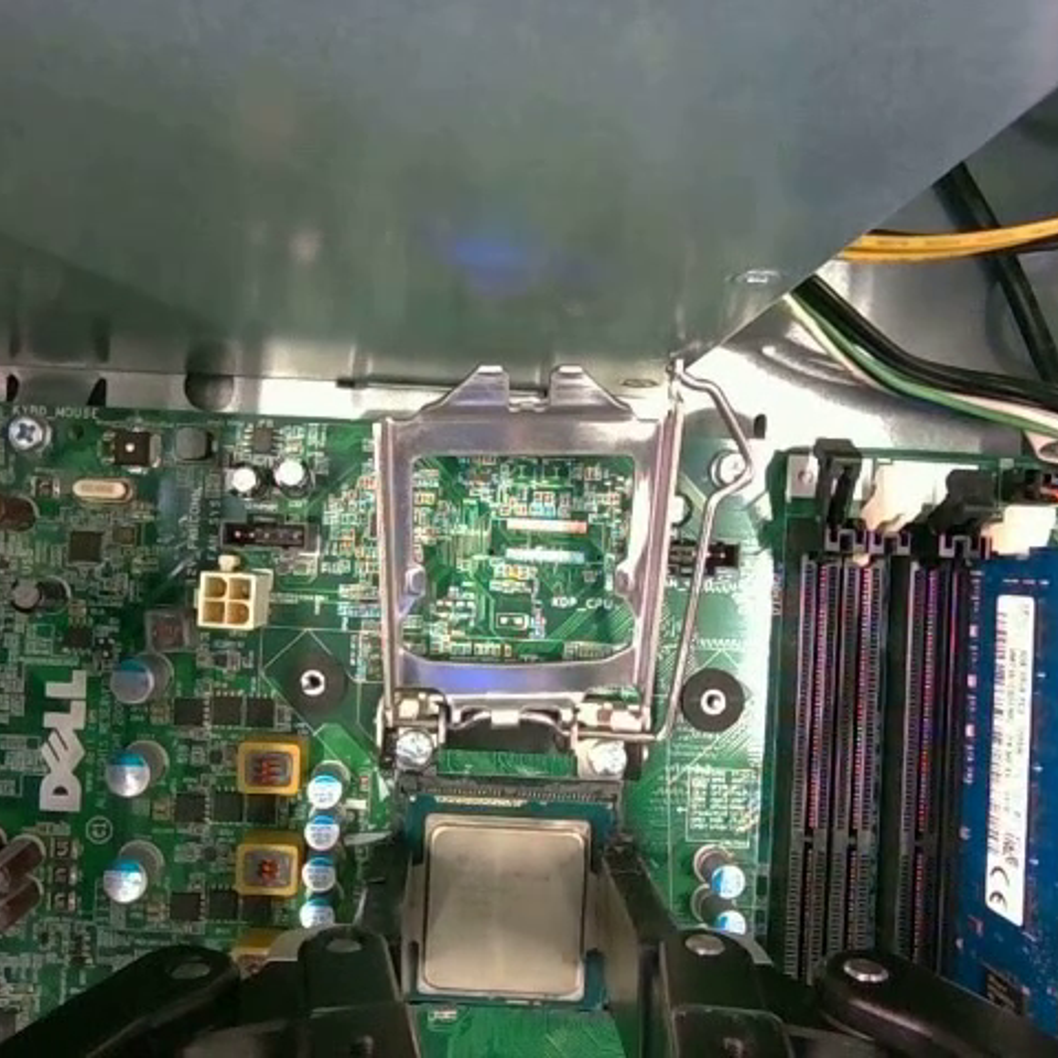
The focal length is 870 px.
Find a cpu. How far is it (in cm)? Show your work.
Location: (508, 907)
Edges: (500, 1000), (510, 819)
Span in pixels = √((510 - 500)² + (1000 - 819)²) = 181 px
Real span ≈ 3.3 cm
Distance = focal length × real span / span in pixels = 870 × 3.3 / 181 = 15.9 cm
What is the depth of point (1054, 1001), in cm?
13.2
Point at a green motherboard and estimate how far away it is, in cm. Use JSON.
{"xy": [84, 664], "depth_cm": 16.3}
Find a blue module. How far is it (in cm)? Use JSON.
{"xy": [1019, 752], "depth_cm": 14.3}
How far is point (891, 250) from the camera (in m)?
0.137
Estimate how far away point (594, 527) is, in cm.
16.5
